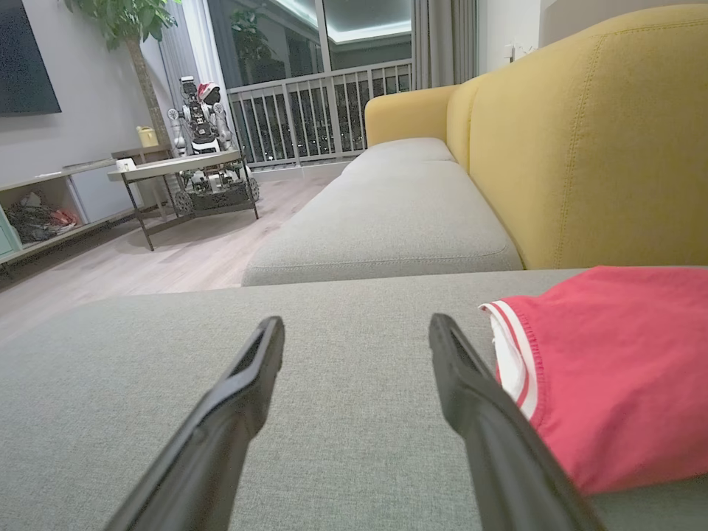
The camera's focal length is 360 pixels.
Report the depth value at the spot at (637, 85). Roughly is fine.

The spot at (637, 85) has a depth from the camera of 45 cm.

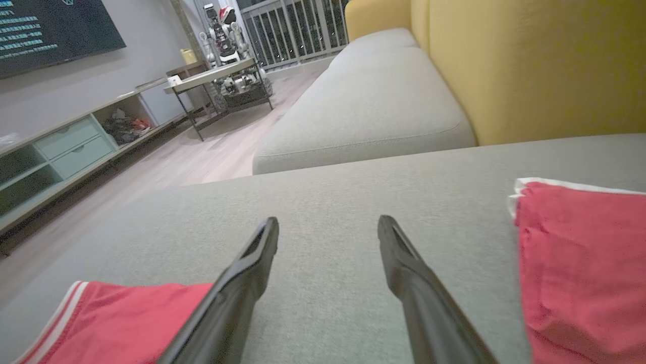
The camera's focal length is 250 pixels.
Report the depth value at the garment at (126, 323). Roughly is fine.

The garment at (126, 323) has a depth from the camera of 21 cm.

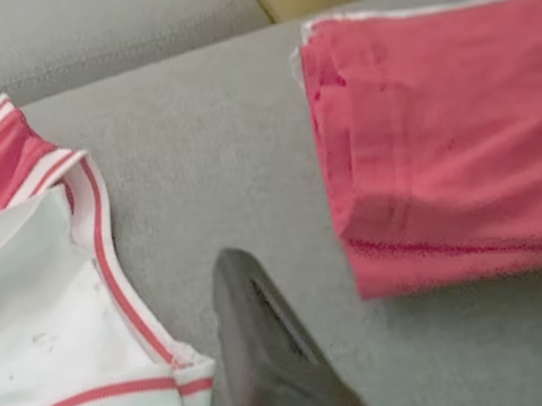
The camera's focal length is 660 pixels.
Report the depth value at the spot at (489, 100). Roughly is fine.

The spot at (489, 100) has a depth from the camera of 25 cm.

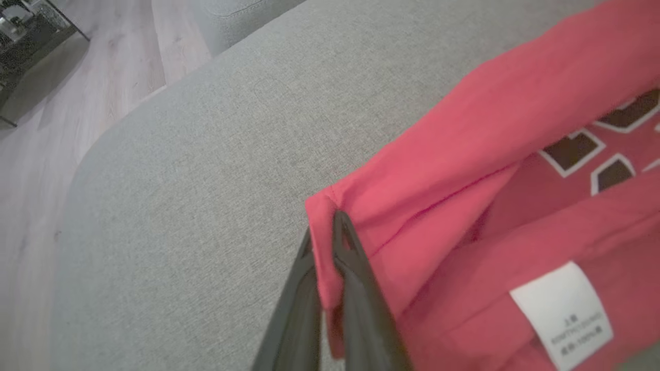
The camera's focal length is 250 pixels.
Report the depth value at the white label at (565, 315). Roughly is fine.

The white label at (565, 315) has a depth from the camera of 9 cm.

